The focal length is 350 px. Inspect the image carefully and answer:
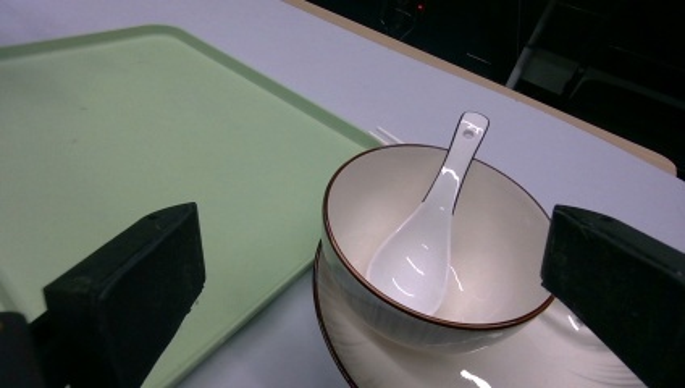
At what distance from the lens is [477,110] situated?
0.409 m

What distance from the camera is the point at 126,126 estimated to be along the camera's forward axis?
0.293m

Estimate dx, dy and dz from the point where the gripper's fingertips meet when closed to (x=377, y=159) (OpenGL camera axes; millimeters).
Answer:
(12, 29, -92)

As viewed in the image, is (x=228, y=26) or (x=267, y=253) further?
(x=228, y=26)

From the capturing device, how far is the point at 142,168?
10.22 inches

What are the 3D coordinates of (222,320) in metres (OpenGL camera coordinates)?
(-0.062, -0.066, -0.182)

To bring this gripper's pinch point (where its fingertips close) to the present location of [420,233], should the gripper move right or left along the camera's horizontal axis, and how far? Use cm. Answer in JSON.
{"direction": "right", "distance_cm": 3.6}

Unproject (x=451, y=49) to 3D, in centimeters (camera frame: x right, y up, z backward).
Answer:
(59.9, 78.8, -189.2)

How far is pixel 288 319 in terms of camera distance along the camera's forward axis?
19.0cm

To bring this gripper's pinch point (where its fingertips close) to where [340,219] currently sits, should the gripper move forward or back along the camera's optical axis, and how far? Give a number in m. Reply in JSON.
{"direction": "forward", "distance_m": 0.076}

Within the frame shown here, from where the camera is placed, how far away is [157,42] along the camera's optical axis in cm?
42.1

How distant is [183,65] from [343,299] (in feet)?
1.109

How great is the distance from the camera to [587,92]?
3.539 feet

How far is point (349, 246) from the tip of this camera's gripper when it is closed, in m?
0.087

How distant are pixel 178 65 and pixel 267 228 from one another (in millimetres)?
260

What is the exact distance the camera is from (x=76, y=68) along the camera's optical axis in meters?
0.350

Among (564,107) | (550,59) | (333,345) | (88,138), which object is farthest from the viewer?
(550,59)

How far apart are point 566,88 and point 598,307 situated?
4.100 ft

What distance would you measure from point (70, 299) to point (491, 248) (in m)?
0.198

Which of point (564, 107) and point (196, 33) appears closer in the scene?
point (196, 33)

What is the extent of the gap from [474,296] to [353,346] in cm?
7.9

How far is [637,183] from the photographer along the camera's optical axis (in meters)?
0.343

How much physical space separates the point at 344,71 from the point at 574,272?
0.399m

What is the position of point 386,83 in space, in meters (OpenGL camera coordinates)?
(0.056, 0.137, -0.430)

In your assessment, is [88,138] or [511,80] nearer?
[88,138]

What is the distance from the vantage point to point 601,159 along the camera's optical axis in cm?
36.8

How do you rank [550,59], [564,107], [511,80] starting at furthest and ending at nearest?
1. [511,80]
2. [550,59]
3. [564,107]
